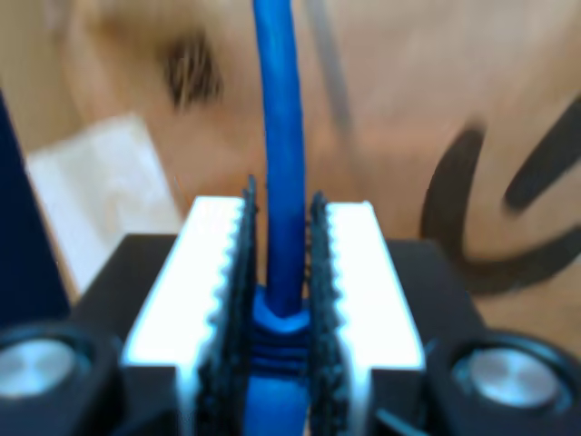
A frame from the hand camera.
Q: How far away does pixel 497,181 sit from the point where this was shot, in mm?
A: Close to 185 millimeters.
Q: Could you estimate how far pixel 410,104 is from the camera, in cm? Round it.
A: 18 centimeters from the camera.
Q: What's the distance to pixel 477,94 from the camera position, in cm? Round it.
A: 18 centimeters.
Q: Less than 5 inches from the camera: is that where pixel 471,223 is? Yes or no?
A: no
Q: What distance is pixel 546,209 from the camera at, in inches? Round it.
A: Looks like 7 inches.
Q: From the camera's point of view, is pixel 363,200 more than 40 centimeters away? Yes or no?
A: no
